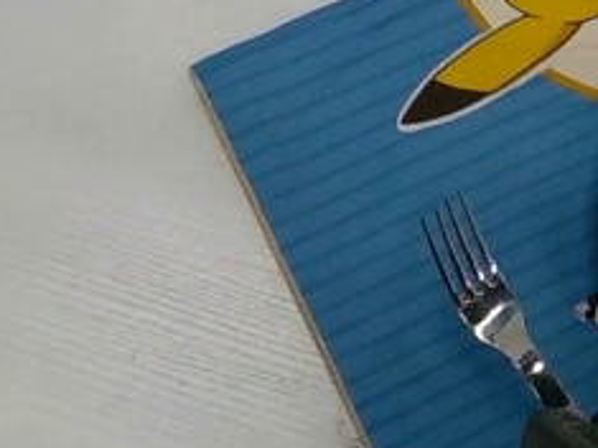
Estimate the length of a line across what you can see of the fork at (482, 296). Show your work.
Physical size ~ 9.7 cm
Endpoints: (437, 210), (534, 394)
Apparent size = sqrt((534 - 437)**2 + (394 - 210)**2) = 208 px
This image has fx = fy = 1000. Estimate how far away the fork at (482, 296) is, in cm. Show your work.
Distance = focal length * physical size / apparent size = 1000 * 9.7 / 208 = 46.6 cm
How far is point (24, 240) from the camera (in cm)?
46.2
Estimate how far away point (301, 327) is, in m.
0.462
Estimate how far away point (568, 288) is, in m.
0.469
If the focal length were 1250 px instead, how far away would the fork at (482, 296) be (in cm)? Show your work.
Distance = focal length * physical size / apparent size = 1250 * 9.7 / 208 = 58.3 cm
